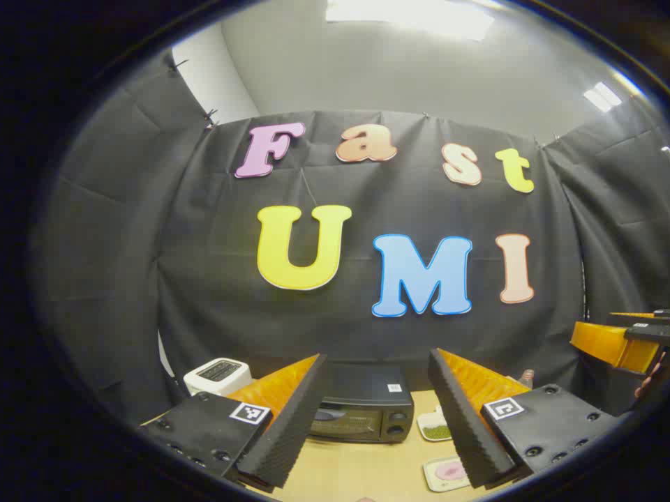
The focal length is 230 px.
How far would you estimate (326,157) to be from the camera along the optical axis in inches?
33.77

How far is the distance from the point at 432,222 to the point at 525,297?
0.534 meters

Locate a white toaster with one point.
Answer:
(218, 376)

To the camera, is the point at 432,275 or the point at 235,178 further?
the point at 235,178

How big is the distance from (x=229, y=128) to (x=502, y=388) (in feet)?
4.462

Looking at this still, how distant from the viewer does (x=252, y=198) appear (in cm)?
83.4

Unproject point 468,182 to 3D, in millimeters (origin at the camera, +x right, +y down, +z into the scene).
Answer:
(541, -334, 764)

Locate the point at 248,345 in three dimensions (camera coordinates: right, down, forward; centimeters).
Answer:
(-34.1, 39.3, 72.7)

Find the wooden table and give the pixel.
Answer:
(358, 470)

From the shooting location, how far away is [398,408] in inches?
13.50

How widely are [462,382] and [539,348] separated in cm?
102.0

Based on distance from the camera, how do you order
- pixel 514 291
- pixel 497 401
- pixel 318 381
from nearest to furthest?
pixel 497 401, pixel 318 381, pixel 514 291

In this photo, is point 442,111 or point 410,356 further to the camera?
point 442,111

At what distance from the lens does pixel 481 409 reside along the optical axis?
53mm

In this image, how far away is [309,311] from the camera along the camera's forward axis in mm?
730

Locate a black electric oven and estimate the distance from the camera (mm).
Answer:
(361,411), 356 mm

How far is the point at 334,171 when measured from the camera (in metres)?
0.830

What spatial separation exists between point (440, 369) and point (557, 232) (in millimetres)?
1054

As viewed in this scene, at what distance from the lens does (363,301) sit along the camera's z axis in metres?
0.720

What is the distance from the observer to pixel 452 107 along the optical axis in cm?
144.5
